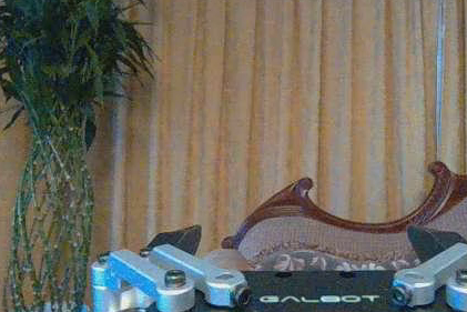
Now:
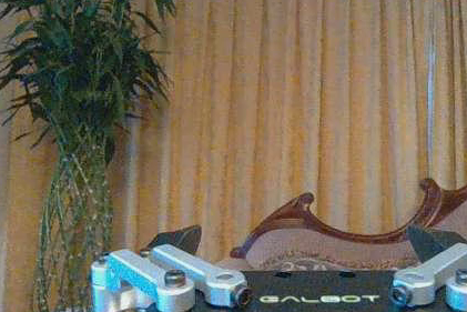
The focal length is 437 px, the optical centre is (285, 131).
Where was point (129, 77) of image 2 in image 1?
[108, 51]
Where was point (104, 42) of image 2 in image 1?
[80, 12]
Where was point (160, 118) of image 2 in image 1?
[147, 97]
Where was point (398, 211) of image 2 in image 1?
[405, 197]
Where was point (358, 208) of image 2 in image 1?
[361, 193]
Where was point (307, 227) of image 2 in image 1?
[306, 215]
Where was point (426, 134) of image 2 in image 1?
[434, 115]
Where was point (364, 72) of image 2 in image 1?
[367, 47]
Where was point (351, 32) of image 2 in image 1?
[353, 4]
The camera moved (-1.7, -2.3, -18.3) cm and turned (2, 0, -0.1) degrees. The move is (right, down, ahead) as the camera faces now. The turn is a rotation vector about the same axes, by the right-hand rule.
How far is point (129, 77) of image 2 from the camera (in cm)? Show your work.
Same point in image 1: (108, 51)
Lens distortion: small
With the camera's turn undone = (108, 51) rotated by (-2, 0, 0.1) degrees = (109, 66)
Shift in x = 109 - 129 = -20 px
Pixels from centre = 109 - 285 = -176 px
Depth = (focal length * move right - pixels from centre * move ahead) / shift = (437 * (-1.7) - (-176) * (-18.3)) / (-20) = (-742.9 - 3220.8) / (-20) = -3963.7 / (-20) = 198.2 cm
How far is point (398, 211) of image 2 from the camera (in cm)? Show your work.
Same point in image 1: (405, 197)
Lens distortion: small
With the camera's turn undone = (405, 197) rotated by (-2, 0, 0.1) degrees = (406, 213)
Shift in x = 406 - 398 = 8 px, too small to triangulate
Depth by eye: about 248.1 cm
